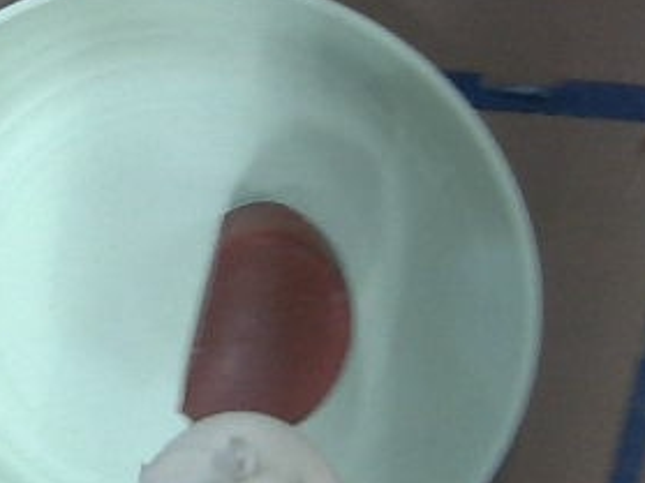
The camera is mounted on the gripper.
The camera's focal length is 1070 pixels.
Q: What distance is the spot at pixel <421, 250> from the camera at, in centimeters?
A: 30.5
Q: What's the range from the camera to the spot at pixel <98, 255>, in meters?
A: 0.305
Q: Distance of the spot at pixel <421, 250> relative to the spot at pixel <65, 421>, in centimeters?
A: 11.8
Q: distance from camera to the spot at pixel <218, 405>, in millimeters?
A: 280
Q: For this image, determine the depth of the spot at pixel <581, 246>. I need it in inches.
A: 12.5
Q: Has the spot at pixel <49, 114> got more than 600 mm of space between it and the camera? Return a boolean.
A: False
